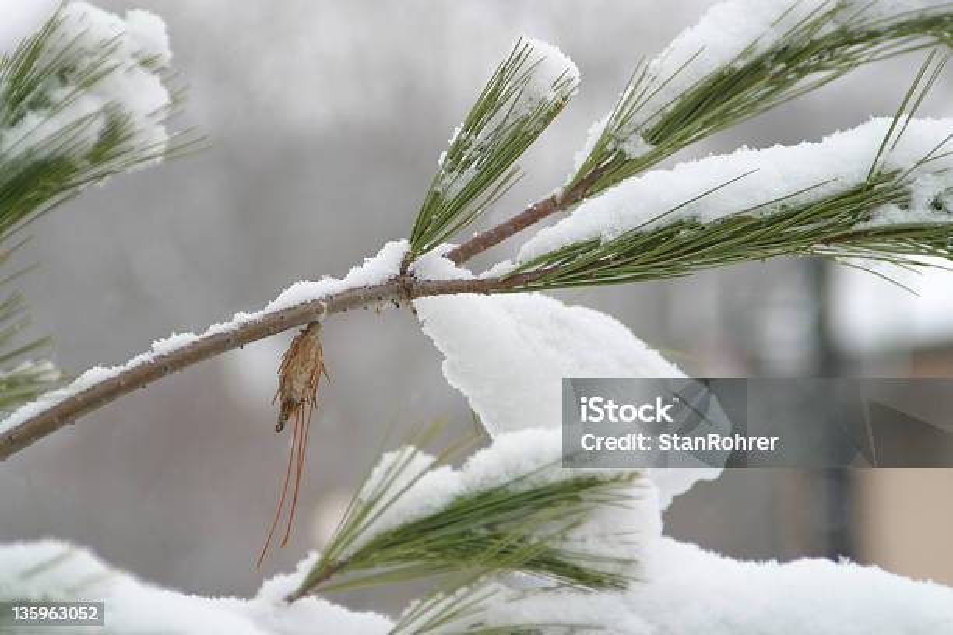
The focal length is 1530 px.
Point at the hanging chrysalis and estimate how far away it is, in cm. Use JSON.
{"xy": [296, 410], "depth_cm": 48.5}
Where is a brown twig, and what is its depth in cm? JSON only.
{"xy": [523, 220], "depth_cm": 48.4}
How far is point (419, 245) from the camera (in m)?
0.480
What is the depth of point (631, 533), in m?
0.434
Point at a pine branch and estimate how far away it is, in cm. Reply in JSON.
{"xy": [779, 223], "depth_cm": 45.4}
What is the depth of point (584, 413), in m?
0.493
